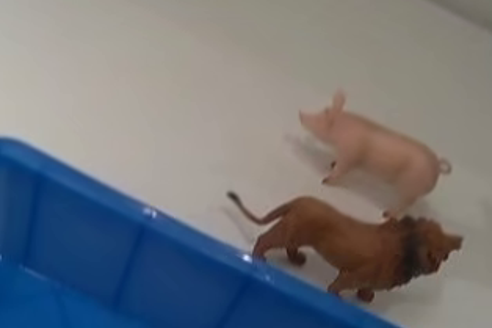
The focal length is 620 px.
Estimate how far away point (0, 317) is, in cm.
26.6
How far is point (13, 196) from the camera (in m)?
0.25
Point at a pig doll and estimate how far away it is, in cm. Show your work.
Pixel: (390, 154)
Edge pixels: (299, 115), (423, 195)
Size in pixels = √((423 - 299)² + (195 - 115)²) = 148 px
Real size ≈ 9.0 cm
Depth = focal length × real size / size in pixels = 620 × 9.0 / 148 = 37.7 cm
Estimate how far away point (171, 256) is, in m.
0.25
